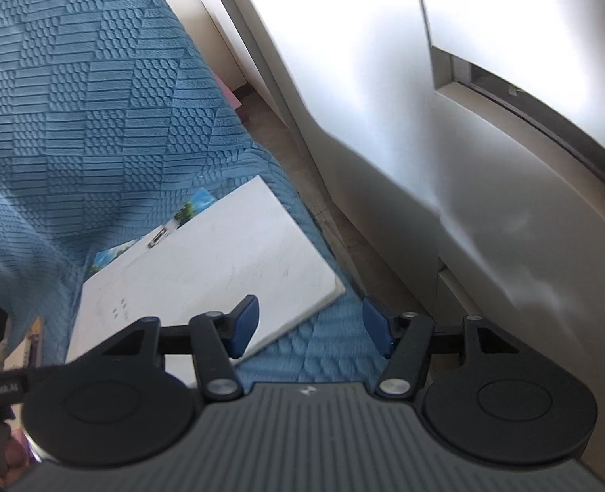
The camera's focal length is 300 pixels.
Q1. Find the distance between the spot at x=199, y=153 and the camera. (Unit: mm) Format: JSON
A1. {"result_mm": 351}

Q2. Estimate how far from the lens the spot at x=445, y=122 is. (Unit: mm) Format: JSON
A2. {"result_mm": 188}

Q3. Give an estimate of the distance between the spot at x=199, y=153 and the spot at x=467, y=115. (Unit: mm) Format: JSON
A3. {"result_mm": 311}

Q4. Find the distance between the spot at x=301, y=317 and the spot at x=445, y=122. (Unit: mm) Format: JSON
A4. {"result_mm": 177}

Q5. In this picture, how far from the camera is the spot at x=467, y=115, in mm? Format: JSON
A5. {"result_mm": 162}

